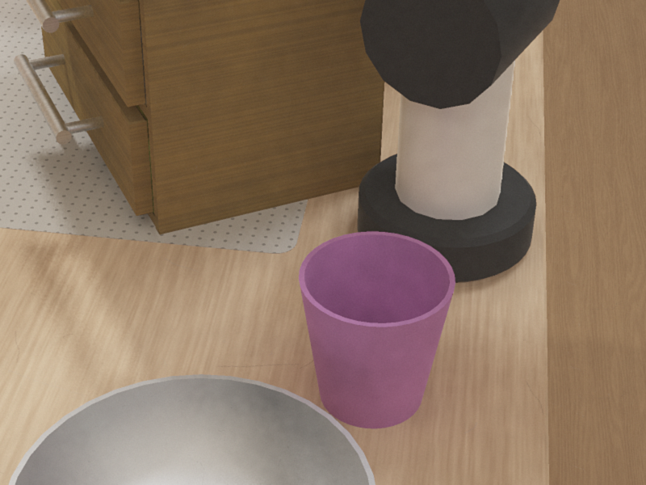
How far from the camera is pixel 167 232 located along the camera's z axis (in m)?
0.887

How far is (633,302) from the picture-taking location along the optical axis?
1861 mm

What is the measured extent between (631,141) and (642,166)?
0.078 meters

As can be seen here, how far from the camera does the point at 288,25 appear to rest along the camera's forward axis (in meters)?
0.838

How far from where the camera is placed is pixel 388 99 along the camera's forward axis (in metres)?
1.040

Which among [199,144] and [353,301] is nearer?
[353,301]

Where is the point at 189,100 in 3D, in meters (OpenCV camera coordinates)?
(-0.085, -0.090, 0.837)

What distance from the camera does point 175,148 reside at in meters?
0.853

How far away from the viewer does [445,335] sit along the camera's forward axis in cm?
80.6

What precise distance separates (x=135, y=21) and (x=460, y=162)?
218 mm

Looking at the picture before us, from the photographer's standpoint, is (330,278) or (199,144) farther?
(199,144)

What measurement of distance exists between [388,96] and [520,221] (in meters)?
0.234

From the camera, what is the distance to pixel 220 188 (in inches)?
34.87

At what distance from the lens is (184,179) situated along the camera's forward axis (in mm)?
869

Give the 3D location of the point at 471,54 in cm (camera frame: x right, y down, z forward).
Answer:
(8.5, -10.7, 75.2)

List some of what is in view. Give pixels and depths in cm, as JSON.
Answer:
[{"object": "cup", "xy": [370, 355], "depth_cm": 69.5}]

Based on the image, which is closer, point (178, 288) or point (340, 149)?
point (178, 288)

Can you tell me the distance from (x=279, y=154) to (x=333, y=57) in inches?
2.99
